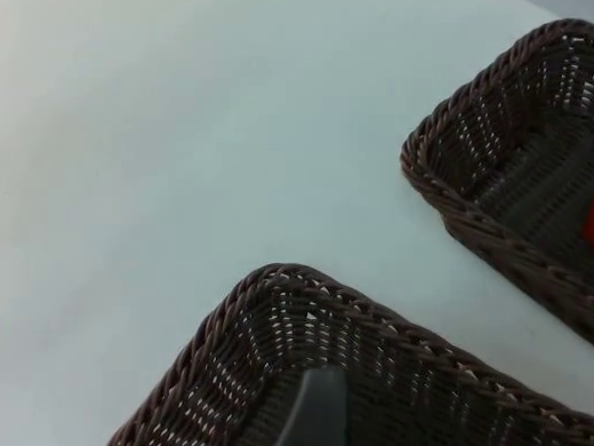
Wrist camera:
Given the point at x=166, y=82 and the point at x=492, y=231, the farther one from the lens is the point at x=166, y=82.
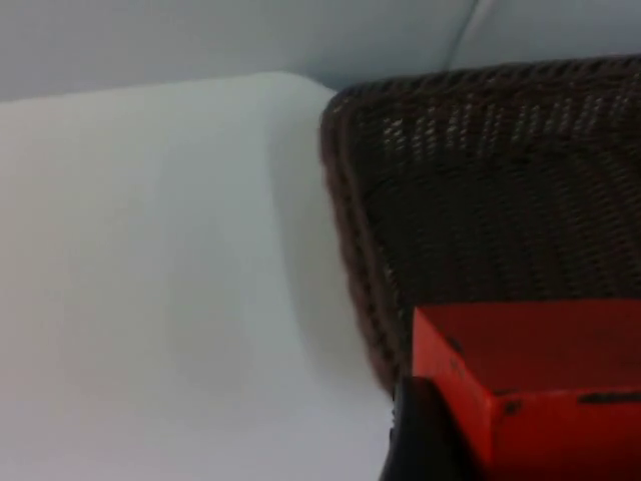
Given the point at x=280, y=184 and the point at x=2, y=312, the farther one from the lens is the point at x=280, y=184.
